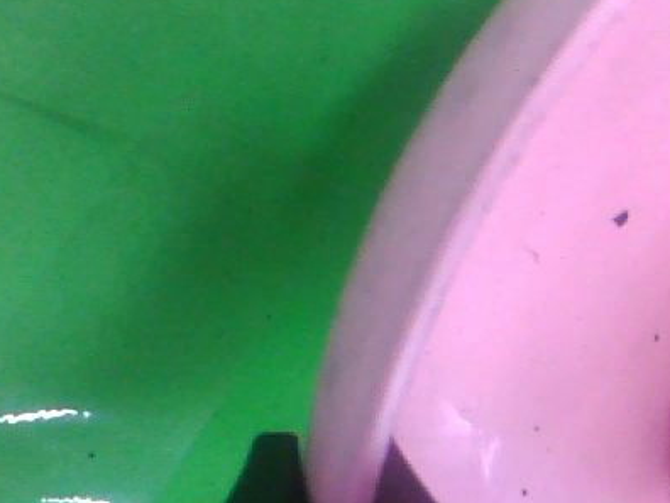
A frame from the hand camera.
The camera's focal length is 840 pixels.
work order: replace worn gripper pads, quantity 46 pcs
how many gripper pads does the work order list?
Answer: the work order lists 46 pcs.
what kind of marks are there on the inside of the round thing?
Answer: small dark specks
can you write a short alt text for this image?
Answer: close-up of the curved rim of a pink dish-like object on a glossy green surface.
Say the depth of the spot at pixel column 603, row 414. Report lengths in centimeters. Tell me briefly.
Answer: 14.7 centimetres from the camera.
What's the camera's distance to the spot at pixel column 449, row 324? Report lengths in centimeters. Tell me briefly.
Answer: Maybe 12.3 centimetres.
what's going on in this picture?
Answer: it's a blurry close-up of a round pink object with a raised rim on a shiny green surface, with something dark poking in at the bottom edge.
